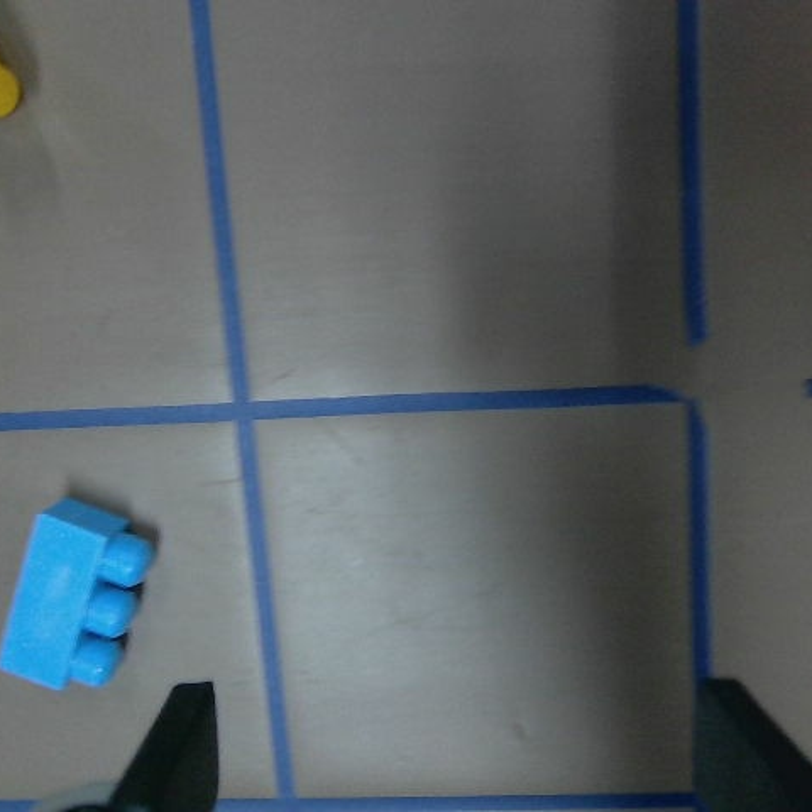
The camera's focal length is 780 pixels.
1. Would the gripper have to move left or right to meet the blue block at [73, 604]?
Left.
2. What's the along-axis gap between the gripper tips and the blue block at [73, 604]? (Unit: centimeters) No need to be exact. Write numbers in words.
Twenty-five centimetres.
